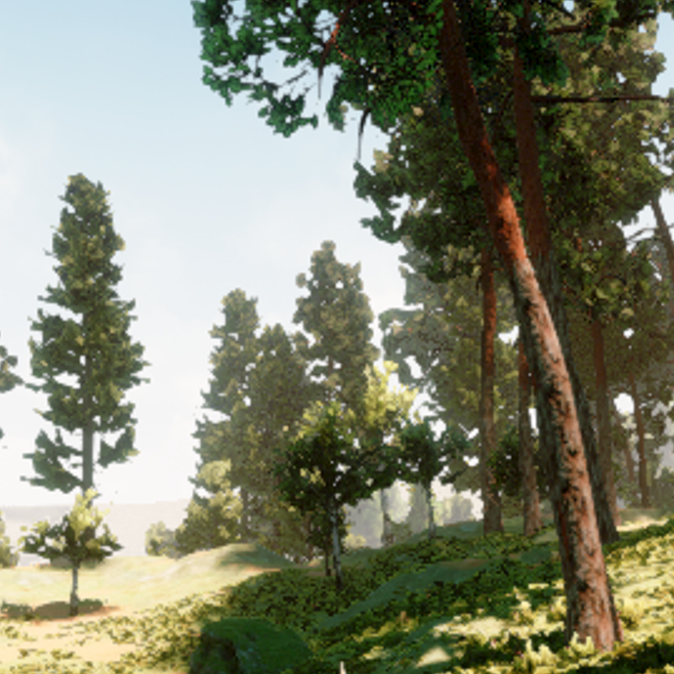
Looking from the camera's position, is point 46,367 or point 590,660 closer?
point 590,660

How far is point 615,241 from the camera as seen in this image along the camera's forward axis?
54478 millimetres

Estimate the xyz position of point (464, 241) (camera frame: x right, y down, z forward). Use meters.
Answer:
(5.51, -3.98, 33.64)

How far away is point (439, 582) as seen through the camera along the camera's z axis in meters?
24.6

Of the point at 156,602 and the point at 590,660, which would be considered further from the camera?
the point at 156,602

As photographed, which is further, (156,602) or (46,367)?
(46,367)

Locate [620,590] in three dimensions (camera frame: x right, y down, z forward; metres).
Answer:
(4.90, 4.36, 13.43)

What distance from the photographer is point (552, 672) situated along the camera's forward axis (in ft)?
34.2

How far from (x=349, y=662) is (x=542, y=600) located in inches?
141

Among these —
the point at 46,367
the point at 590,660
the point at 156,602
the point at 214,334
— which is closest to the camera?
the point at 590,660

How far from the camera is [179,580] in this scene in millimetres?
41952

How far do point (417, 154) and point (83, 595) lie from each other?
27.6m

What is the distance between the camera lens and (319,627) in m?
25.7

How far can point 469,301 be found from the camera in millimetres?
69053

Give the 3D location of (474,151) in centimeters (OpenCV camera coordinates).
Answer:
(232, -305, 1318)

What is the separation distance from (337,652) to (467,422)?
56328mm

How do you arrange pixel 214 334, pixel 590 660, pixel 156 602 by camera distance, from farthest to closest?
pixel 214 334, pixel 156 602, pixel 590 660

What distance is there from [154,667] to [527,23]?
24.5 metres

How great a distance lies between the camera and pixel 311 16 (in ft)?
57.7

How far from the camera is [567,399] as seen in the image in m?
11.9

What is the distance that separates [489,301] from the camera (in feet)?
136

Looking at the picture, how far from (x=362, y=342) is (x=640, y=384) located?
25339 millimetres

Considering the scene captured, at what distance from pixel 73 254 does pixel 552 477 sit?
44942 millimetres
